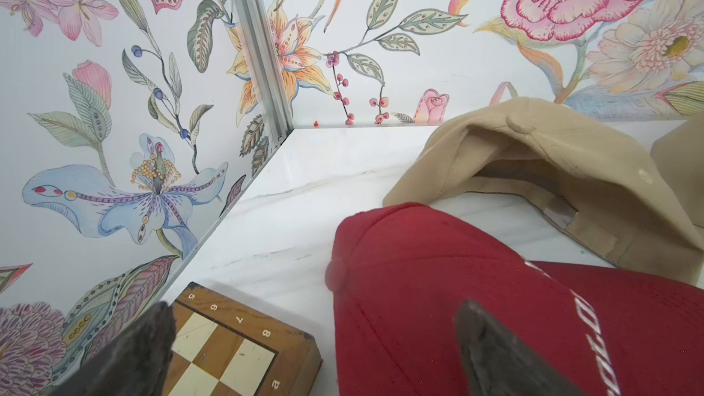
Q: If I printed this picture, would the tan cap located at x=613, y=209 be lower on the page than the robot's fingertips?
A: No
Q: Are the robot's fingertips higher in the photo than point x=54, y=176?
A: No
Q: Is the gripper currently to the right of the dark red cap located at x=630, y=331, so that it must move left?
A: No
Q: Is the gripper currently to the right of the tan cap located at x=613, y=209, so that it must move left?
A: No
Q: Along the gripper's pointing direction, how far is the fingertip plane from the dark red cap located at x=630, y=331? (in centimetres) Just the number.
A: 3.3
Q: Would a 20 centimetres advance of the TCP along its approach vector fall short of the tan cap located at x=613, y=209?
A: No
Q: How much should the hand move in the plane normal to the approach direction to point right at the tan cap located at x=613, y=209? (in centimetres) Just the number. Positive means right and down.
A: (20.2, 3.1)
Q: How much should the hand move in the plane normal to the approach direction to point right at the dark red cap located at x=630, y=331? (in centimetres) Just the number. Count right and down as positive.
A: (16.4, 5.8)
